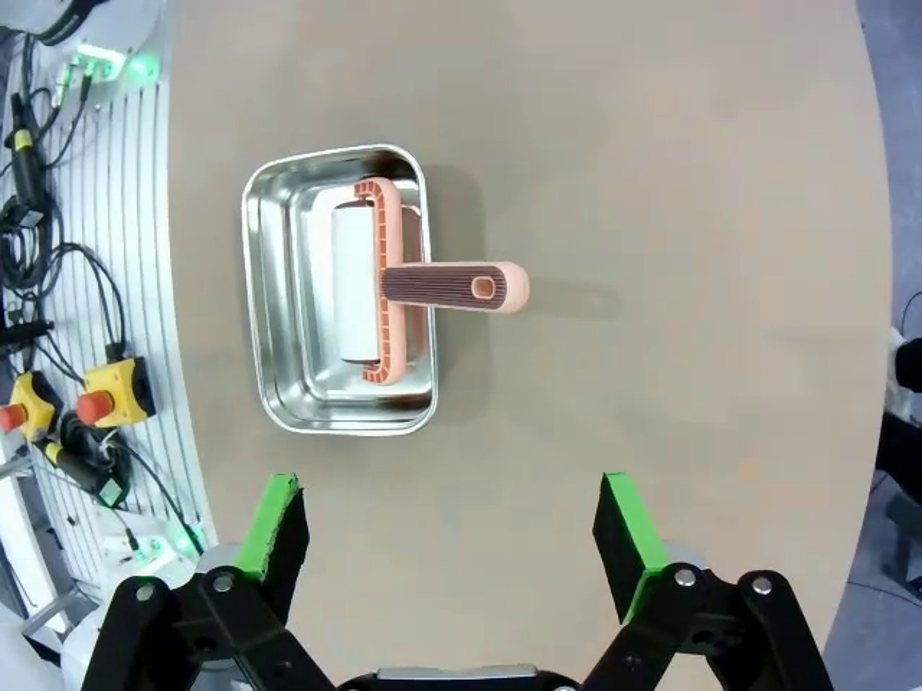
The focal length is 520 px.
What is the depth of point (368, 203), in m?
0.322
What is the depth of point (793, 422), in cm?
34.5
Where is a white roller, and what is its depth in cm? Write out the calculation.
Position in the image: (353, 222)
Endpoints: (352, 208), (358, 360)
Size in pixels = sqrt((358 - 352)**2 + (360 - 208)**2) = 152 px
True size ~ 9.9 cm
Depth = focal length * true size / size in pixels = 520 * 9.9 / 152 = 33.9 cm
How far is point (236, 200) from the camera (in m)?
0.382
